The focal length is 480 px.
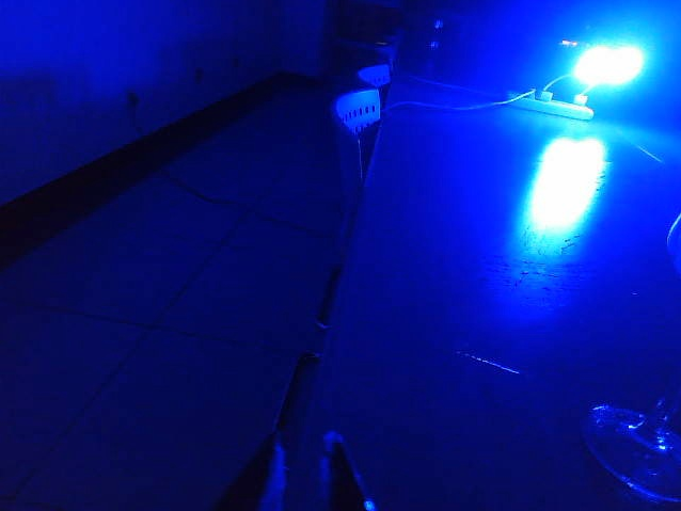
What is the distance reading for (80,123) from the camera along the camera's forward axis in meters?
2.367

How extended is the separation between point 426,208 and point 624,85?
1.315m

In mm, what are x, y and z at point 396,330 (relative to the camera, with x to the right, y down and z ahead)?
(47, 62, 401)

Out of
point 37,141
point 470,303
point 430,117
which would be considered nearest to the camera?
point 470,303

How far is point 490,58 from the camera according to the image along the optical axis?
170.0 centimetres

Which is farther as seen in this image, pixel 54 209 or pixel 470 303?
pixel 54 209

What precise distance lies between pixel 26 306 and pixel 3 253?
40.9 cm

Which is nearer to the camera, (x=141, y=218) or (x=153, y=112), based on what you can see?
(x=141, y=218)

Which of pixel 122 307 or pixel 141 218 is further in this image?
pixel 141 218

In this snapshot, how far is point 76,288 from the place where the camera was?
5.420ft

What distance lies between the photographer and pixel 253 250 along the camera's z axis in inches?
78.74

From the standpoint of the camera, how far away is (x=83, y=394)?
1.243 m

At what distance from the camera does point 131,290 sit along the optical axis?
65.85 inches

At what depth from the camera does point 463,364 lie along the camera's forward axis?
0.371m

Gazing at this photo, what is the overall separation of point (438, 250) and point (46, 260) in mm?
1710

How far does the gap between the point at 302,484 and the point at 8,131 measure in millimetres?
2241

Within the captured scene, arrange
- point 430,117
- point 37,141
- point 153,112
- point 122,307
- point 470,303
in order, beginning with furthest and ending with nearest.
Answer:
point 153,112 → point 37,141 → point 122,307 → point 430,117 → point 470,303

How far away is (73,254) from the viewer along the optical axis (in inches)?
72.57

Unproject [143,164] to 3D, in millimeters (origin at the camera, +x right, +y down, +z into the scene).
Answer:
(-1104, -509, 2752)

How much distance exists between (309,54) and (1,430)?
170.27 inches

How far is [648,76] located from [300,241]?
4.565ft

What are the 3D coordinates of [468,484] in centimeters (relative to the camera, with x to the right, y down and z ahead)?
(7.3, 13.1, 27.5)

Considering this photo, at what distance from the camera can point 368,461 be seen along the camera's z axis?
0.928 feet
